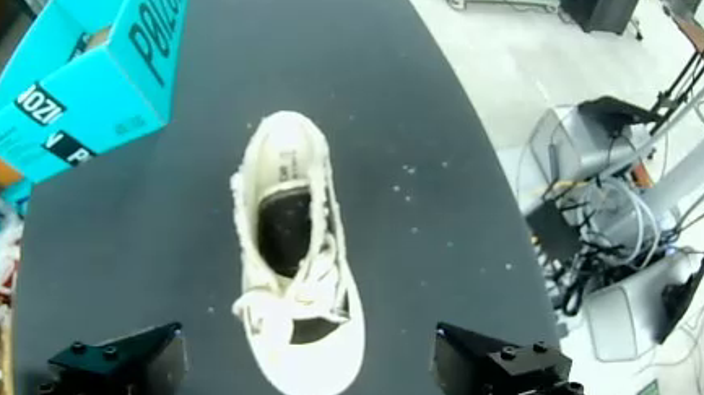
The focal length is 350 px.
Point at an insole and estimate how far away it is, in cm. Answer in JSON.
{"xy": [285, 221], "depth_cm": 26.5}
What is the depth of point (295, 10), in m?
0.495
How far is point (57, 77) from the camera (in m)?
0.297
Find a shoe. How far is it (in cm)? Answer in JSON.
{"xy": [299, 308], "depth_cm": 23.0}
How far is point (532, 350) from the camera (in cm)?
6.7
